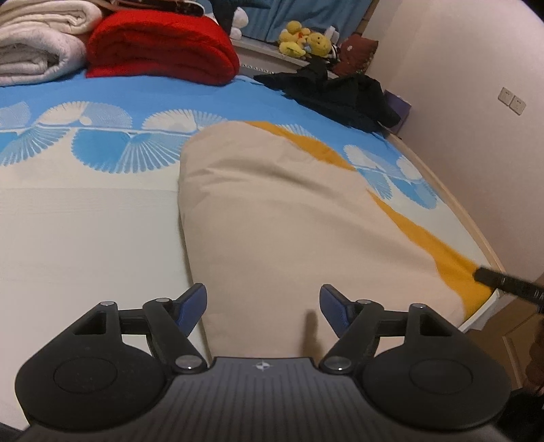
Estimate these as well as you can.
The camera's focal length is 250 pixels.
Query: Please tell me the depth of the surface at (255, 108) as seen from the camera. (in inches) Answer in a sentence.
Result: The estimated depth of the surface at (255, 108) from the camera is 30.2 in.
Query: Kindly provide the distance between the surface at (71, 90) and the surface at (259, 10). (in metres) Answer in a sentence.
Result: distance from the surface at (71, 90) to the surface at (259, 10) is roughly 1.667 m
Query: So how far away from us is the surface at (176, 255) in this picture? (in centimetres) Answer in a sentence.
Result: The camera is separated from the surface at (176, 255) by 30.0 cm.
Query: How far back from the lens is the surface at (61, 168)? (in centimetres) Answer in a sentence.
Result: In camera coordinates, the surface at (61, 168) has a depth of 32.3 cm.
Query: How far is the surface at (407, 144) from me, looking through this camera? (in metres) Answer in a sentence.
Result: The surface at (407, 144) appears at a camera distance of 1.392 m.
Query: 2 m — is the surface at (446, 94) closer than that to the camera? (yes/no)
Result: yes
